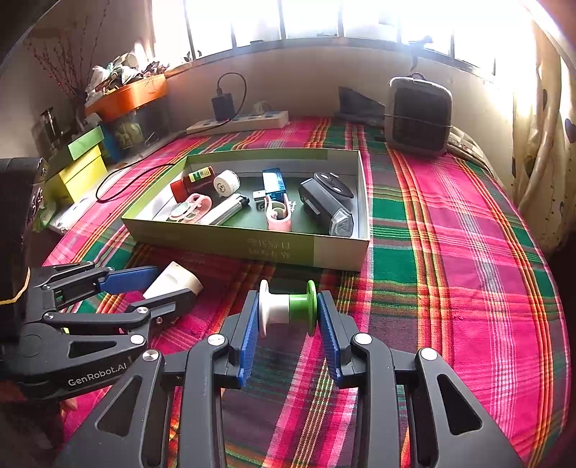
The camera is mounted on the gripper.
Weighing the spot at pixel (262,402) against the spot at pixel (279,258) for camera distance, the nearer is the spot at pixel (262,402).
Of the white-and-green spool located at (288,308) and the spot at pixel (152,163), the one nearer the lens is the white-and-green spool located at (288,308).
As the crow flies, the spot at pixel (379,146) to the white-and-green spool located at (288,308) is 34cm.
